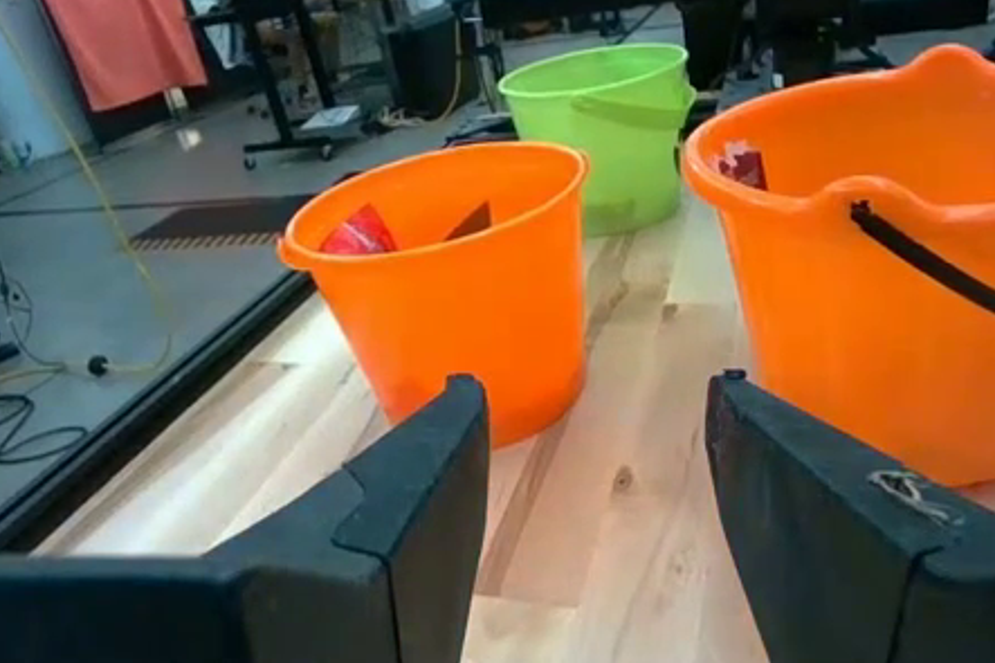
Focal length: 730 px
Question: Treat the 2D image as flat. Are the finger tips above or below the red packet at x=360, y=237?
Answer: The finger tips appear below the red packet at x=360, y=237 in the 2D image.

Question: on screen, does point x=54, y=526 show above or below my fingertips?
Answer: In the image, point x=54, y=526 is below the fingertips.

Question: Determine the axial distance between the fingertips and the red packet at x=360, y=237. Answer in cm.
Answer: 27.5 centimeters or so.

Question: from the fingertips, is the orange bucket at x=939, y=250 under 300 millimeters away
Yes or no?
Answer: yes

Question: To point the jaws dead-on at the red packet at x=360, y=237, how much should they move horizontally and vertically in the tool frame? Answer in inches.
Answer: The alignment correction needed for the red packet at x=360, y=237 in the gripper's frame is 4.1 inches left and 2.2 inches down.

